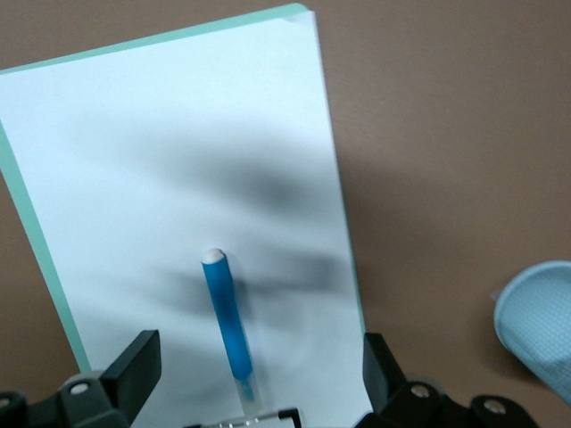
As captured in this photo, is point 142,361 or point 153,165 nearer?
point 142,361

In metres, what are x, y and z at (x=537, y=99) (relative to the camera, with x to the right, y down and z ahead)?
(0.162, -0.076, 0.222)

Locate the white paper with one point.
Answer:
[179,161]

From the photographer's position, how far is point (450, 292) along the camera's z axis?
25.3 centimetres

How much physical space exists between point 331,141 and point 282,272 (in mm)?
97

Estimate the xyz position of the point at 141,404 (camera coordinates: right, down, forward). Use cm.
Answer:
(-5.5, 7.1, 12.9)

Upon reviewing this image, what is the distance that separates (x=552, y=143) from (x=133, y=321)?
12.60 inches

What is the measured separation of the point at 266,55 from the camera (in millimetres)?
215

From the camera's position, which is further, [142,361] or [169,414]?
[169,414]

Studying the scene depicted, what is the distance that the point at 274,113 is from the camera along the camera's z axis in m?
0.22

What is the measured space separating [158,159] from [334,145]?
11.7 cm

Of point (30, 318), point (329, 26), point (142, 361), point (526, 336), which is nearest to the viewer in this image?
point (142, 361)

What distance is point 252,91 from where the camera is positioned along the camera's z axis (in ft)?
0.72

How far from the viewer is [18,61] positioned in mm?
217

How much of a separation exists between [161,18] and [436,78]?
0.579 feet

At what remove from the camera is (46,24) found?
21.2 cm

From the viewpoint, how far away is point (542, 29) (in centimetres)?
21.3

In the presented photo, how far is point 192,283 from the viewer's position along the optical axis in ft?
0.82
